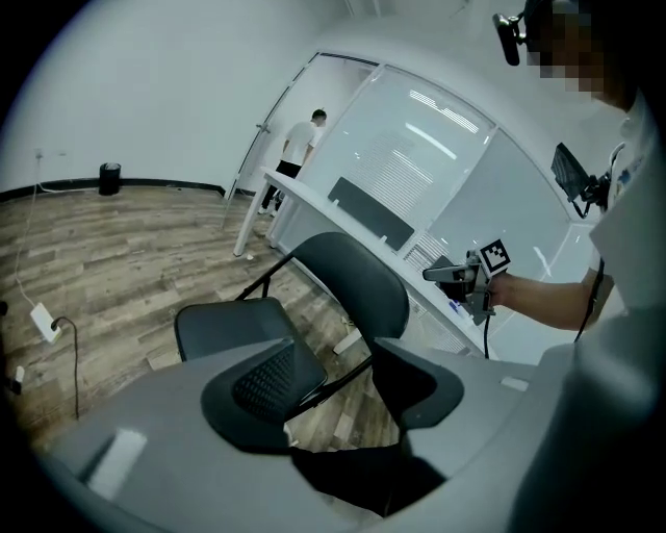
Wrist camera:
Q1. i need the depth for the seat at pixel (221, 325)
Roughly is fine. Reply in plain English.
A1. From where the picture was taken, the seat at pixel (221, 325) is about 15 inches away.

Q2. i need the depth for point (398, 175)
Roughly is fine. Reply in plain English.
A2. From where the picture was taken, point (398, 175) is about 46 inches away.

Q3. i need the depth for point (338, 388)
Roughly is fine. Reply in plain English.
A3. From where the picture was taken, point (338, 388) is about 14 inches away.

